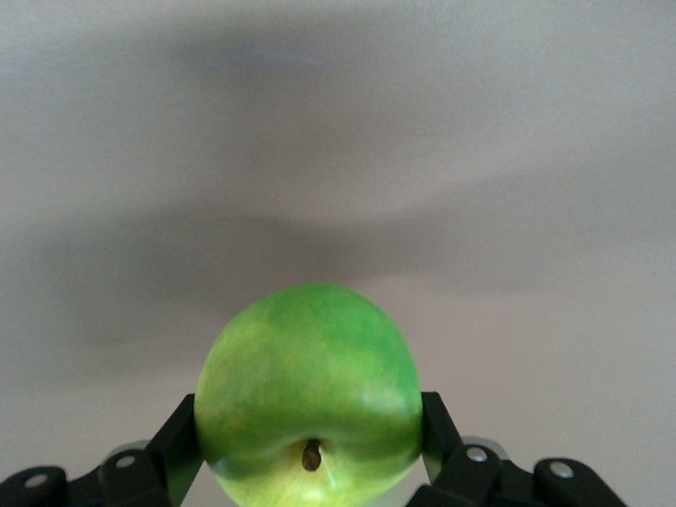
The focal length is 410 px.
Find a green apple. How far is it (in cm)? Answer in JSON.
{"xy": [308, 404], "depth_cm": 11.7}
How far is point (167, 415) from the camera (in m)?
0.346
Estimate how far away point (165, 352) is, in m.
0.305
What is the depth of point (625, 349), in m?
0.303
